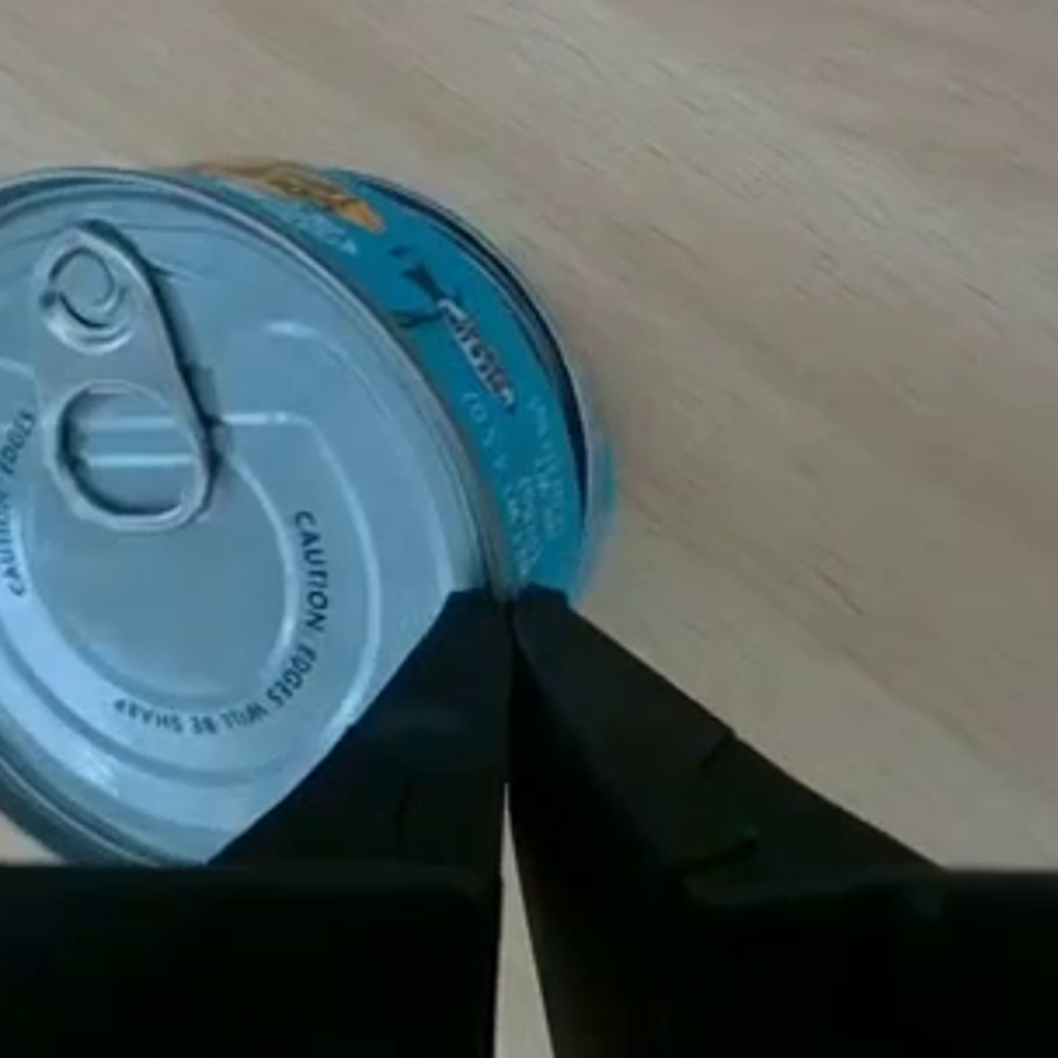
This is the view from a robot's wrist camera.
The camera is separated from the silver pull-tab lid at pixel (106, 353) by 4.7 in.
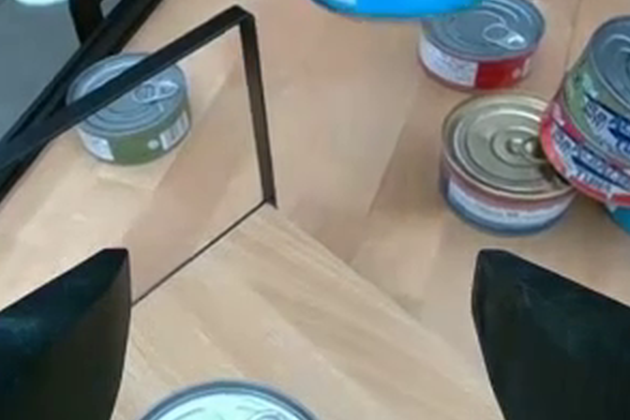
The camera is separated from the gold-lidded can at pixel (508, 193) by 15.4 in.
